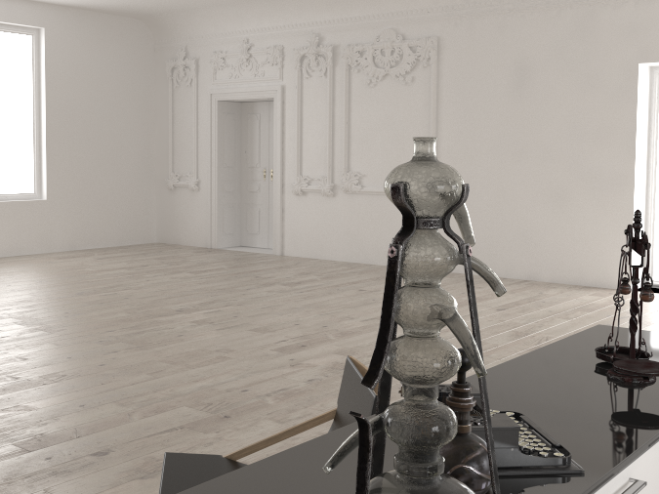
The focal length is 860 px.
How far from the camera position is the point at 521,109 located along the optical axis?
35.3 feet

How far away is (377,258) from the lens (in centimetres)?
1221

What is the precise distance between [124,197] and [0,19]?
3.52m

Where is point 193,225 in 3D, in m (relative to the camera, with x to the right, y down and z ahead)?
(-2.28, -0.37, 14.39)

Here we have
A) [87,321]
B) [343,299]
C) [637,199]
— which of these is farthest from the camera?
[637,199]

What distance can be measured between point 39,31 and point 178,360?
8.43m

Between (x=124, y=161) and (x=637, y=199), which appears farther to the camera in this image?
(x=124, y=161)

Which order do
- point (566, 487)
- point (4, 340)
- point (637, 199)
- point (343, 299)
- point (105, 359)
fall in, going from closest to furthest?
point (566, 487), point (105, 359), point (4, 340), point (343, 299), point (637, 199)

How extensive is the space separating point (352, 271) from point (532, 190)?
8.26ft

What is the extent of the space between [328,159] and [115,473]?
8.79 meters

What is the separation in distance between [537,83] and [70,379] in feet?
23.2

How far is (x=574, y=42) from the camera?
33.8ft

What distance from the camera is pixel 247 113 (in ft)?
46.7

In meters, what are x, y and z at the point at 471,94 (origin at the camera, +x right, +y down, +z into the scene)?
(1.82, -1.97, 11.15)

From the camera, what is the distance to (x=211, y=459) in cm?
319

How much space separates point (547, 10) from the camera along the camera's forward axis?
34.3 ft

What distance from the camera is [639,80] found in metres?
9.94

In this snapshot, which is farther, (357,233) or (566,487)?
(357,233)

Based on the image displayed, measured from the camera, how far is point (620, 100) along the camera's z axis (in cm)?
1004

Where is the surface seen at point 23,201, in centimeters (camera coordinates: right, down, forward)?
(-461, -68, 1279)

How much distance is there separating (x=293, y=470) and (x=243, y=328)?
19.4ft

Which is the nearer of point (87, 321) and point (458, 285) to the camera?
point (87, 321)

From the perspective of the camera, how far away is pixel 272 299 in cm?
918
